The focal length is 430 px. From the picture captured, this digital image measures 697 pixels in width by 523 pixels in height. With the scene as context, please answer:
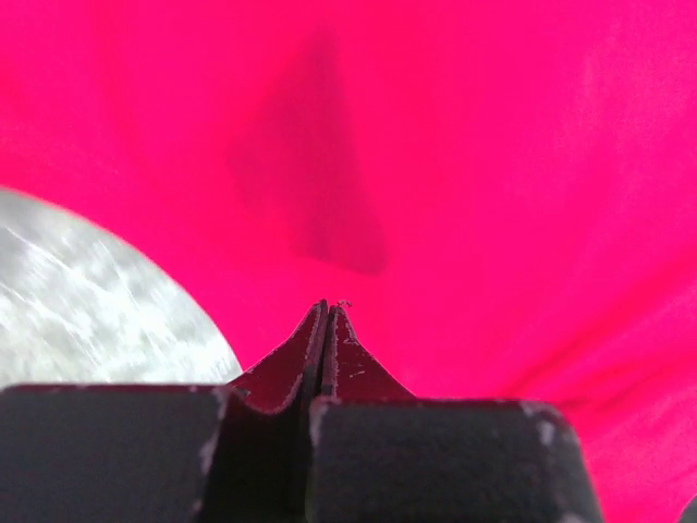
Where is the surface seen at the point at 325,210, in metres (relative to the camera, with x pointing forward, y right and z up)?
(0.163, -0.008, 0.020)

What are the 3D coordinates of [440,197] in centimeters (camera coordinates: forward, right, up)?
(16.5, 3.6, 2.6)

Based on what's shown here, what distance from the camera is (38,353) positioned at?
0.593 feet

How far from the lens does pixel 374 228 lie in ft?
0.55

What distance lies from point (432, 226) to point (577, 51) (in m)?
0.08

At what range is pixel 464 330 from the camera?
20.0cm

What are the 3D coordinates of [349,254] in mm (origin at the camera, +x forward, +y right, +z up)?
(174, 1, 4)

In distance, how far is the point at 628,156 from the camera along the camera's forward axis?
0.16m

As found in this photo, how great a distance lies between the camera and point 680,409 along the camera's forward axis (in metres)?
0.23

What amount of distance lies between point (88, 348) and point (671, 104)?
252 mm

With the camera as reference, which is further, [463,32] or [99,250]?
[99,250]

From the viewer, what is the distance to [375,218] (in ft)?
0.54

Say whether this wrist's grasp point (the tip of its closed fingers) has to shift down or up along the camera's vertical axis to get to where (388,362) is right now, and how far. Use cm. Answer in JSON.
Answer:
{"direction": "down", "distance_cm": 2.9}

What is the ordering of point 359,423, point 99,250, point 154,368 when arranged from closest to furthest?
point 359,423
point 99,250
point 154,368

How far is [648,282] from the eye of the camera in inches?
7.65

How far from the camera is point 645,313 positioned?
0.20 m

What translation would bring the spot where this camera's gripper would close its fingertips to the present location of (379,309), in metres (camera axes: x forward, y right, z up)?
(0.040, 0.020, -0.003)

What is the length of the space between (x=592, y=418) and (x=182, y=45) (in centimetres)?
26.3

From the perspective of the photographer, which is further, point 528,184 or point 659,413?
point 659,413

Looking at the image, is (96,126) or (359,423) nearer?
(359,423)

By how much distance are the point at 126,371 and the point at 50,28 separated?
0.14m

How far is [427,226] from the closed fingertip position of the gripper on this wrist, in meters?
0.06

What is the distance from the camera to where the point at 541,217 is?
0.17 m

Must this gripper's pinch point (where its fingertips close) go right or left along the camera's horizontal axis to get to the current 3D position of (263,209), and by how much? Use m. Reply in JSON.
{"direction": "left", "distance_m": 0.026}

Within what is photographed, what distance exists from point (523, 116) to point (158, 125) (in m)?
0.13

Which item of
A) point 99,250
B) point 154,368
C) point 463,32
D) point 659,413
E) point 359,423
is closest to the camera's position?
point 359,423

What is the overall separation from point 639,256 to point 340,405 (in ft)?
0.67
